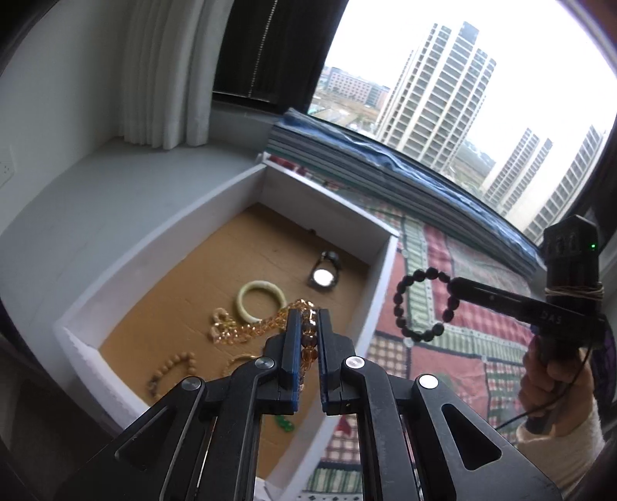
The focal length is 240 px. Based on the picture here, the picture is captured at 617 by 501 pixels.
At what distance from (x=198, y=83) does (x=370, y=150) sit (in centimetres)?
55.1

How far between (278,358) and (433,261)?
0.614 meters

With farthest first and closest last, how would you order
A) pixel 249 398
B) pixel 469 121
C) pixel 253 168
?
1. pixel 469 121
2. pixel 253 168
3. pixel 249 398

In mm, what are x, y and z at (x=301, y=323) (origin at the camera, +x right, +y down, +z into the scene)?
(-2, 33, 112)

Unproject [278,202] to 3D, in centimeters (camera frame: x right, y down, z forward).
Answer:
(-6.1, -11.5, 50.5)

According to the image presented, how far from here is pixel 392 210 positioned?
66.9cm

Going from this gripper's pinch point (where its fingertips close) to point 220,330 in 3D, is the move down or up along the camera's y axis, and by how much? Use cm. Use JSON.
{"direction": "down", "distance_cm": 7.2}

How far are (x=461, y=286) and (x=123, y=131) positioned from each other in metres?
0.980

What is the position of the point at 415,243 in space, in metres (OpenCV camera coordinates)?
(0.299, -0.033, 0.606)

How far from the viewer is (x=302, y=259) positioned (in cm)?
45.3

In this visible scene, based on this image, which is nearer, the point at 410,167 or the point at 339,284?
the point at 339,284

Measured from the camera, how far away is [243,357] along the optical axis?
0.983 feet

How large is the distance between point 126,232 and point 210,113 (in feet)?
1.580

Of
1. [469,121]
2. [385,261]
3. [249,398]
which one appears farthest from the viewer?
[469,121]

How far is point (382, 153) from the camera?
2.115 feet

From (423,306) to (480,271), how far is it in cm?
36.8

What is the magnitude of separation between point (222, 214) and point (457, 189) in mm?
770

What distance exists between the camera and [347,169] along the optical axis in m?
0.658

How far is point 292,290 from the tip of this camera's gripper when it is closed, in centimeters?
27.3

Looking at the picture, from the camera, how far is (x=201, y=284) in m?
0.353

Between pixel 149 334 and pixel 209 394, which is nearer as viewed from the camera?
pixel 209 394

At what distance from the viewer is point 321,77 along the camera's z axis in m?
0.631

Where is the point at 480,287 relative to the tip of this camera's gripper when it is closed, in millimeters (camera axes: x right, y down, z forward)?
(144, -8, 27)

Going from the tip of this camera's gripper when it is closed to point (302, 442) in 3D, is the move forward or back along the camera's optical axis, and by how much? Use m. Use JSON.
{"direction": "forward", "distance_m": 0.071}

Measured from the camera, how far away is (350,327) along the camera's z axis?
0.361 m

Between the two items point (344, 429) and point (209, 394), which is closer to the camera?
point (209, 394)

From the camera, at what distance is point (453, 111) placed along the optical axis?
587mm
